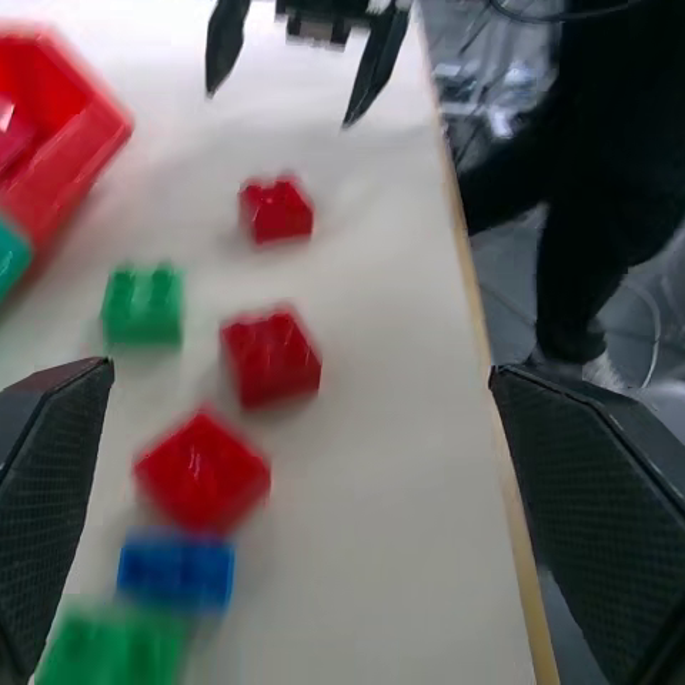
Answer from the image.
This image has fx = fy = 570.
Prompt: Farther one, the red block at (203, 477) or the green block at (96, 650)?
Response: The red block

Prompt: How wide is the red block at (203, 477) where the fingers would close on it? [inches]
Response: Roughly 1.3 in

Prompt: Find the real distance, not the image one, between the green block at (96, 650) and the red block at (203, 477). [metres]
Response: Roughly 0.054 m

